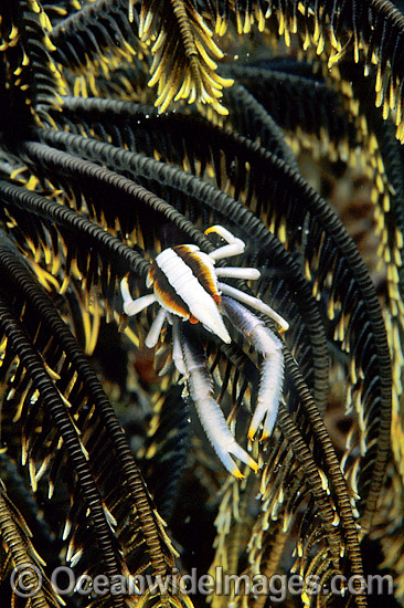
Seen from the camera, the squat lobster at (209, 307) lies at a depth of 8.9 centimeters.
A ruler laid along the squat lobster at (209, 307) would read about 3.0 centimeters.
